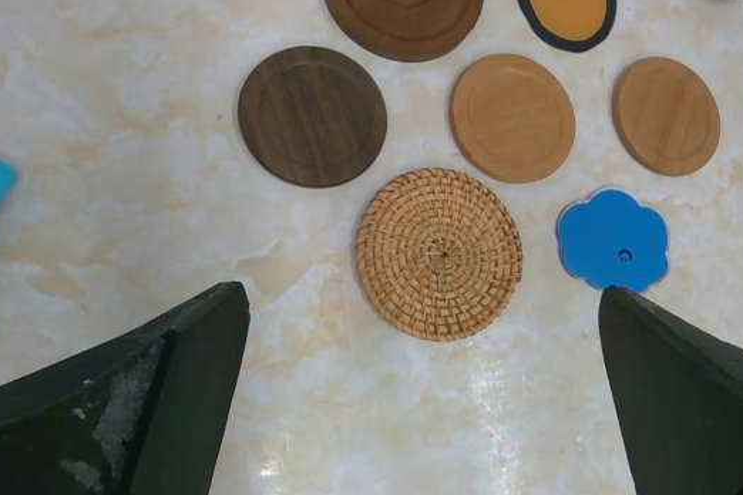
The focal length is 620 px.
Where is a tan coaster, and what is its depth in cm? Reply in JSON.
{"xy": [440, 243], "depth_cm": 38.2}
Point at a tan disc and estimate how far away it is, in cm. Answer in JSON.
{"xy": [666, 110], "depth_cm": 44.9}
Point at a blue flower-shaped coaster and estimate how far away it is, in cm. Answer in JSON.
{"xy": [611, 231], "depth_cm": 42.2}
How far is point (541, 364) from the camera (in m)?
0.393
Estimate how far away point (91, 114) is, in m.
0.344
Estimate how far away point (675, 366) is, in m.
0.104
